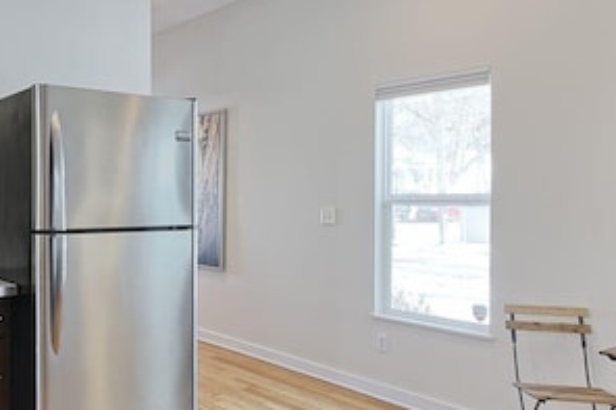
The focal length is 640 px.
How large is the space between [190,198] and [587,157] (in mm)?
2067

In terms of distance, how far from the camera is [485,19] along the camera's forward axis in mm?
3958

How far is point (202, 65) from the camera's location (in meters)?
5.86

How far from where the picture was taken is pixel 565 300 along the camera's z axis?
12.1 ft

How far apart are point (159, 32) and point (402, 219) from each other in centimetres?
338

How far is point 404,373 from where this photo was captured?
4.34m

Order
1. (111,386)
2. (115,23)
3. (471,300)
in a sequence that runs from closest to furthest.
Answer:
(111,386) < (115,23) < (471,300)

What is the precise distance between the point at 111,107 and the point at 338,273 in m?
2.56

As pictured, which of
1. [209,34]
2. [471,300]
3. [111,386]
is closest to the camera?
[111,386]

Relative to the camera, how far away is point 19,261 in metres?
2.46

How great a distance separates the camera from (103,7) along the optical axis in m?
3.35

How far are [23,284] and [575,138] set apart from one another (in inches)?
112

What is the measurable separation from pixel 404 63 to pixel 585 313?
1.82m

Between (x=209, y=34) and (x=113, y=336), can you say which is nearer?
(x=113, y=336)

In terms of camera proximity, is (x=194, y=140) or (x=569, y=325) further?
(x=569, y=325)

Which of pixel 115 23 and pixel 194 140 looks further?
pixel 115 23

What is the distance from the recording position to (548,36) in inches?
147

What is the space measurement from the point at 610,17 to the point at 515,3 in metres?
0.52

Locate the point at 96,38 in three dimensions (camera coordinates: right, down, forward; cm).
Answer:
(-115, -90, 333)

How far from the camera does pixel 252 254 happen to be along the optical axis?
5400 millimetres

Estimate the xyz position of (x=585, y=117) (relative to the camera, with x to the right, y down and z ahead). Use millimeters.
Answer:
(1370, -446, 3604)

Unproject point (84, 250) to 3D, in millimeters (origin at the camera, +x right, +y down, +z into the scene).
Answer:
(-905, 186, 2472)

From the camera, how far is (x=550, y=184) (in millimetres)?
3730
